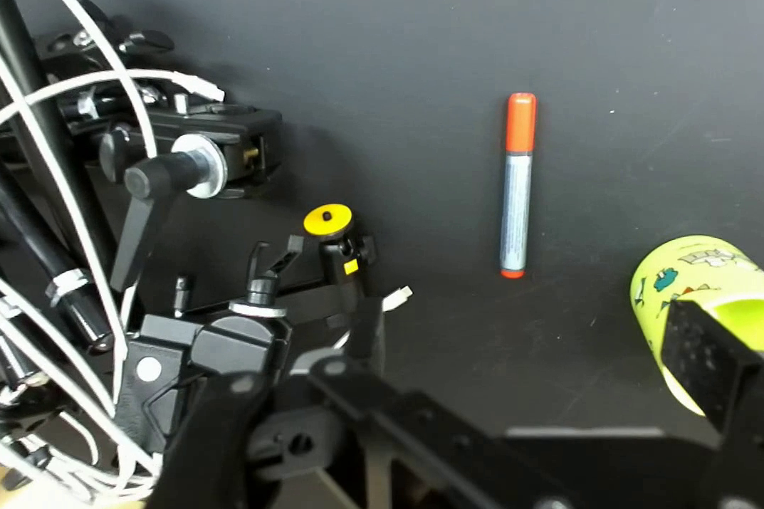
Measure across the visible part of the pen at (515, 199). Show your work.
Physical size ≈ 13.1 cm
Endpoints: (511, 278), (522, 92)
Apparent size = √((522 - 511)² + (278 - 92)²) = 186 px
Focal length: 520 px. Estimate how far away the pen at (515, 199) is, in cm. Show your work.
Distance = focal length × physical size / apparent size = 520 × 13.1 / 186 = 36.6 cm
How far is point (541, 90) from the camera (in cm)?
34.9
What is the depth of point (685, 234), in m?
0.372
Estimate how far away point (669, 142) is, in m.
0.350
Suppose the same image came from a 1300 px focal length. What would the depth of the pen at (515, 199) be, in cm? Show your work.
Distance = focal length × physical size / apparent size = 1300 × 13.1 / 186 = 91.6 cm
